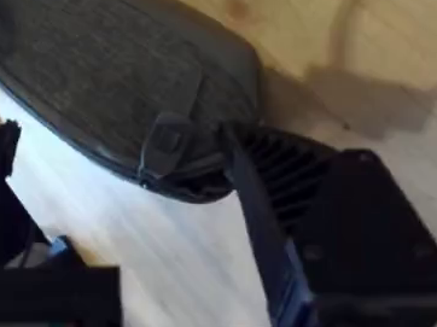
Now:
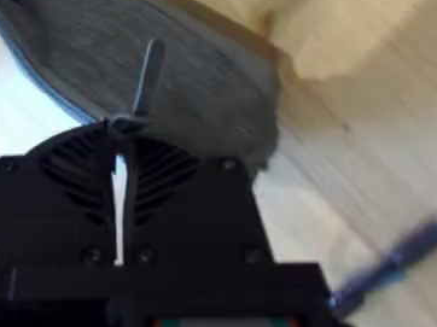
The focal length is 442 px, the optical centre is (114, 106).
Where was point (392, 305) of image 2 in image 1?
out of view
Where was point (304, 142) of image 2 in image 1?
hidden
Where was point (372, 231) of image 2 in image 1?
hidden
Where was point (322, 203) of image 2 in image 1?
hidden
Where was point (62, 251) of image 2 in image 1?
on the gripper
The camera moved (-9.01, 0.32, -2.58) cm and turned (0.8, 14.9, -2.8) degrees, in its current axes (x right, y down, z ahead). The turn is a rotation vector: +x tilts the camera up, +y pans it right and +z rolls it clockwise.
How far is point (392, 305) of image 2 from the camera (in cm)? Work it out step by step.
Match in image 1: out of view, so can't triangulate
Estimated depth ≈ 29.2 cm
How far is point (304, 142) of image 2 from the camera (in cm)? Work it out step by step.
Match in image 1: hidden, so can't triangulate
Estimated depth ≈ 29.2 cm
